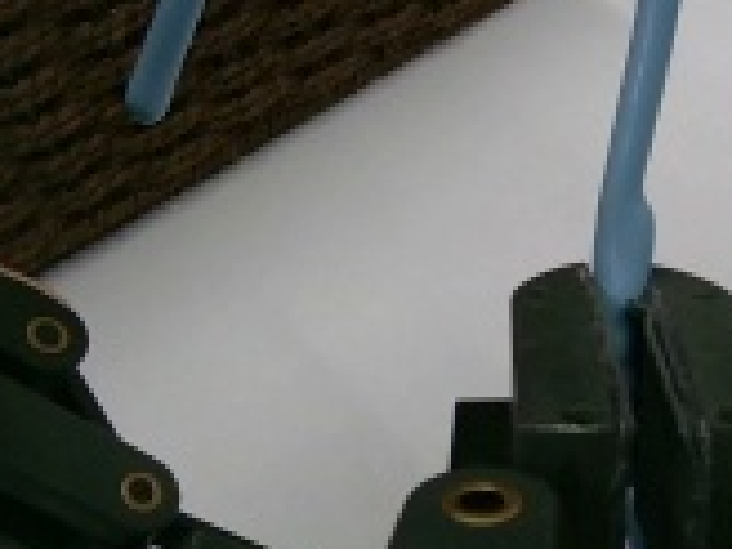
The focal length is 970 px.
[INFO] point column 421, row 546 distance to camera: 2.6 inches
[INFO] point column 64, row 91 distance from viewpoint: 10.9 inches
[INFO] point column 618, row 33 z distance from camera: 12.7 inches
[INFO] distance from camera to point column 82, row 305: 11.6 inches
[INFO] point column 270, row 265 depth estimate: 11.3 inches
